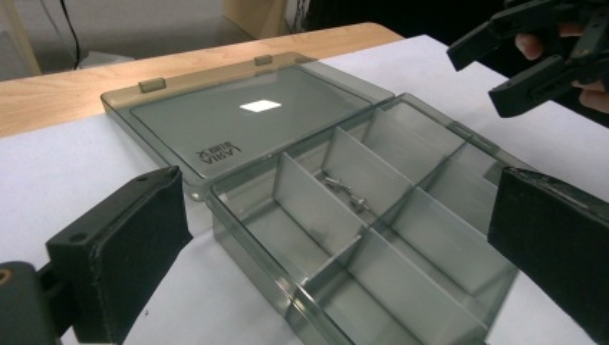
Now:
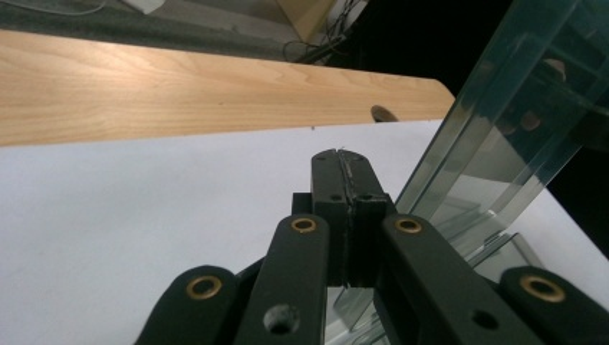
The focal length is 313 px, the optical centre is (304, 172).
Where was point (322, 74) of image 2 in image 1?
[240, 48]
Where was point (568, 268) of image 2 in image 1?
[528, 132]
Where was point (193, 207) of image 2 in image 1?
[108, 160]
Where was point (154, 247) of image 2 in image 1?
[75, 191]
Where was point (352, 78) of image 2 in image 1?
[273, 43]
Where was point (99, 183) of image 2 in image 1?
[24, 160]
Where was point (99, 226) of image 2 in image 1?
[27, 186]
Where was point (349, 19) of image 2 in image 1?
[305, 12]
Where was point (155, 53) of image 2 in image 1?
[76, 74]
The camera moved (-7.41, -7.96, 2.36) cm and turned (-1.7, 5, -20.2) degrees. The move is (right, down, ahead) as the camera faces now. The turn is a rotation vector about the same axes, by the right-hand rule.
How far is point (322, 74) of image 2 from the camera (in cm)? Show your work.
In image 1: (240, 48)
Lens distortion: small
Without the rotation = (240, 48) rotated by (1.7, -5, 20.2) degrees = (261, 15)
Parallax in x = 261 - 322 = -61 px
Pixels from centre = 261 - 304 = -43 px
Depth = (focal length · move right - pixels from centre · move ahead) / parallax = (313 · (-7.41) - (-43) · 2.36) / (-61) = (-2319.33 - (-101.48)) / (-61) = -2217.85 / (-61) = 36.4 cm
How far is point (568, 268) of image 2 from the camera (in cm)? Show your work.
In image 1: (528, 132)
Lens distortion: small
Without the rotation = (528, 132) rotated by (1.7, -5, 20.2) degrees = (491, 196)
Parallax in x = 491 - 568 = -77 px
Pixels from centre = 491 - 304 = 187 px
Depth = (focal length · move right - pixels from centre · move ahead) / parallax = (313 · (-7.41) - 187 · 2.36) / (-77) = (-2319.33 - 441.32) / (-77) = -2760.65 / (-77) = 35.9 cm
